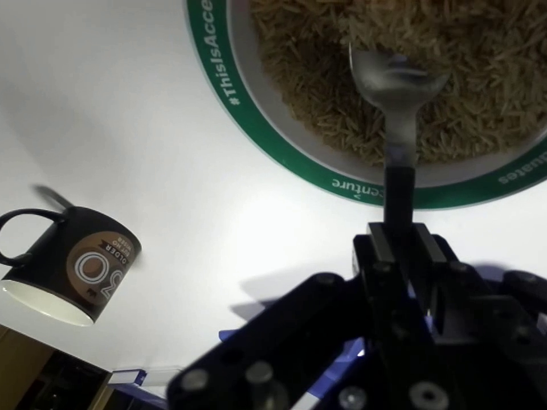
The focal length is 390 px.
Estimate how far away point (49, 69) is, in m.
0.260
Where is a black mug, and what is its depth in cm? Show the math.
Pixel: (63, 278)
Endpoints: (23, 303), (84, 208)
Size in pixels = sqrt((84 - 23)^2 + (303 - 208)^2) = 113 px
True size ≈ 10.6 cm
Depth = focal length * true size / size in pixels = 390 * 10.6 / 113 = 36.6 cm
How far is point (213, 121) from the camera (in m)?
0.258
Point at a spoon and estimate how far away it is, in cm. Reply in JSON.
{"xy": [397, 87], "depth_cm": 14.8}
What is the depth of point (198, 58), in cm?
16.2
